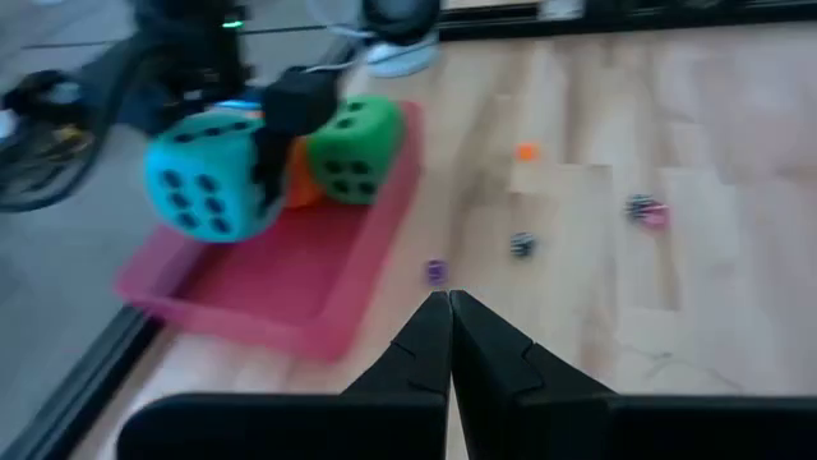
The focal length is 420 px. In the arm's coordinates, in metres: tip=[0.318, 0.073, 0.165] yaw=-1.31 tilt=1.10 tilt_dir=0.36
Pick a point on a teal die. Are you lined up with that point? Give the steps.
Teal die: pixel (206, 193)
Spot straight below the gripper: below the picture
Gap right in the picture ≈ -0.180 m
Gap up in the picture ≈ 0.167 m
Picture right, in the arm's axes = (cos(yaw), sin(yaw)) = (cos(-1.31), sin(-1.31)) = (0.258, -0.966)
Picture up, in the arm's axes = (-sin(yaw), cos(yaw)) = (0.966, 0.258)
Move = gap right * picture right + gap up * picture up = -0.180 * (0.258, -0.966) + 0.167 * (0.966, 0.258) = (0.115, 0.217) m
New position = tip + move = (0.318, 0.073) + (0.115, 0.217) = (0.433, 0.290) m
Length of the move = sqrt(0.115^2 + 0.217^2) = 0.246 m
Lined up (within 0.02 m)? 0.246 >= 0.02, so no
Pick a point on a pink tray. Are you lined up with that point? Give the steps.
Pink tray: pixel (273, 291)
Spot straight below the gripper: below the picture
Gap right in the picture ≈ -0.167 m
Gap up in the picture ≈ 0.147 m
Picture right, in the arm's axes = (cos(yaw), sin(yaw)) = (cos(-1.31), sin(-1.31)) = (0.258, -0.966)
Picture up, in the arm's axes = (-sin(yaw), cos(yaw)) = (0.966, 0.258)
Move = gap right * picture right + gap up * picture up = -0.167 * (0.258, -0.966) + 0.147 * (0.966, 0.258) = (0.099, 0.199) m
New position = tip + move = (0.318, 0.073) + (0.099, 0.199) = (0.417, 0.272) m
Length of the move = sqrt(0.099^2 + 0.199^2) = 0.222 m
Lined up (within 0.02 m)? 0.222 >= 0.02, so no
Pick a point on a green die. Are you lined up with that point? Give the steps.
Green die: pixel (352, 146)
Spot straight below the gripper: below the picture
Gap right in the picture ≈ -0.083 m
Gap up in the picture ≈ 0.240 m
Picture right, in the arm's axes = (cos(yaw), sin(yaw)) = (cos(-1.31), sin(-1.31)) = (0.258, -0.966)
Picture up, in the arm's axes = (-sin(yaw), cos(yaw)) = (0.966, 0.258)
Move = gap right * picture right + gap up * picture up = -0.083 * (0.258, -0.966) + 0.240 * (0.966, 0.258) = (0.210, 0.142) m
New position = tip + move = (0.318, 0.073) + (0.210, 0.142) = (0.528, 0.215) m
Length of the move = sqrt(0.210^2 + 0.142^2) = 0.254 m
Lined up (within 0.02 m)? 0.254 >= 0.02, so no
